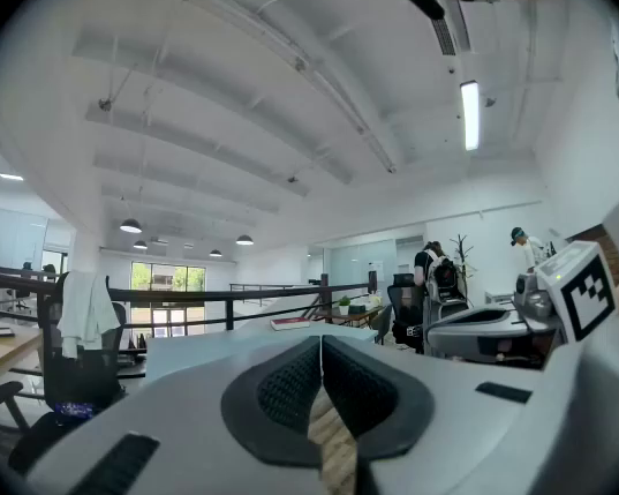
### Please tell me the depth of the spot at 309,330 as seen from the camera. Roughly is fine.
approx. 1.2 meters

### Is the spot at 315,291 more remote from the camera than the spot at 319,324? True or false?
true

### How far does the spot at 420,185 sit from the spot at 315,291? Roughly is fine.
approx. 3.3 meters

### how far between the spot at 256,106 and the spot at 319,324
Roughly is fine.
approx. 3.2 meters

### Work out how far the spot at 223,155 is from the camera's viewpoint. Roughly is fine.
approx. 3.4 meters

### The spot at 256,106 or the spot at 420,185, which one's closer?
the spot at 256,106

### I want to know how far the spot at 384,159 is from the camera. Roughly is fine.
approx. 3.2 meters

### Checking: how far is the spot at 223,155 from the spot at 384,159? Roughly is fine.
approx. 3.4 meters

